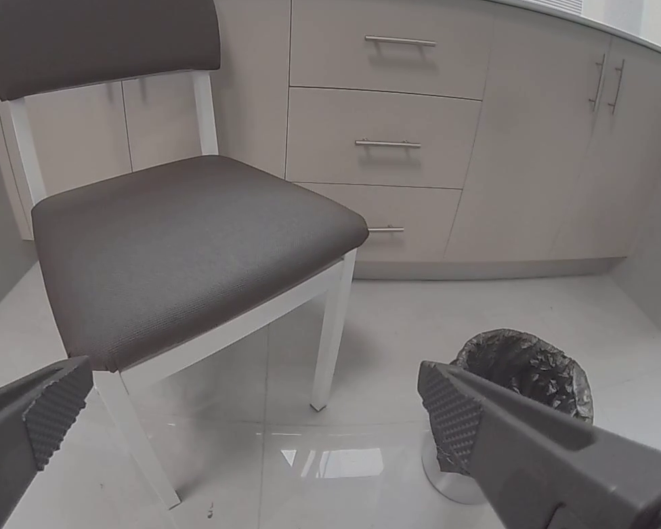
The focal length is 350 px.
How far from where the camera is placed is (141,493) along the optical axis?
504 mm

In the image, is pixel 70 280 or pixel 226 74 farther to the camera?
pixel 226 74

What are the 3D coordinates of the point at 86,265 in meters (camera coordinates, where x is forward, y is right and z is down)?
(0.302, -0.244, 0.010)

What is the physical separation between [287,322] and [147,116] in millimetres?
612

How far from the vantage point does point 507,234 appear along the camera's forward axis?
98.2cm

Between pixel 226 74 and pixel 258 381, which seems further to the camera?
pixel 258 381

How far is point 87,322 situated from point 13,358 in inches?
26.20

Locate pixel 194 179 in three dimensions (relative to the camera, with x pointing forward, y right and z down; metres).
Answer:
(0.506, -0.210, -0.130)

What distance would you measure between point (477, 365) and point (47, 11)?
871 mm

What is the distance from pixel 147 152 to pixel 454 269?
93.7cm

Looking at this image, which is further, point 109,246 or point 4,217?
point 4,217

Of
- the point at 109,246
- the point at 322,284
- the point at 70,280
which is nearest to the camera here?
the point at 70,280

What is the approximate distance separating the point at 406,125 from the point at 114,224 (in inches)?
25.09

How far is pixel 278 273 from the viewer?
355 millimetres

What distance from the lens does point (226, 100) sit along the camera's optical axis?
2.178 ft

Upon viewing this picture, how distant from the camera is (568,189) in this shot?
92.0cm

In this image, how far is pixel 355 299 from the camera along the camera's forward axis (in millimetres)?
1017

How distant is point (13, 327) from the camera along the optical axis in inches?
26.55

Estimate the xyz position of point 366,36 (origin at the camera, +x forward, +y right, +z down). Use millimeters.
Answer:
(622, 91, -453)

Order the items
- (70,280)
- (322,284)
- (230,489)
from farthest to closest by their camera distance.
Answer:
(230,489) → (322,284) → (70,280)

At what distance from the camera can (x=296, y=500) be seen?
563 millimetres

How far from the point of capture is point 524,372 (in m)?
0.605

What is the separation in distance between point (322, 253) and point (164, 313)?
0.615ft
